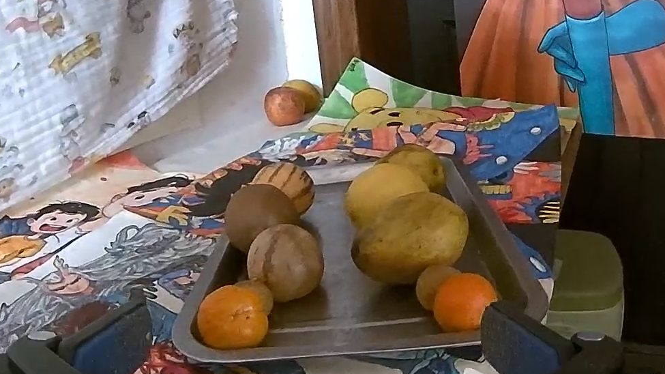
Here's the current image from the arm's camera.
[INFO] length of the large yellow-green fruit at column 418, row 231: 0.07 m.
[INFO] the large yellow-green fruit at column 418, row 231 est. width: 0.04 m.
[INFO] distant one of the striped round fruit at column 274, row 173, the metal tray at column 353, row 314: The striped round fruit.
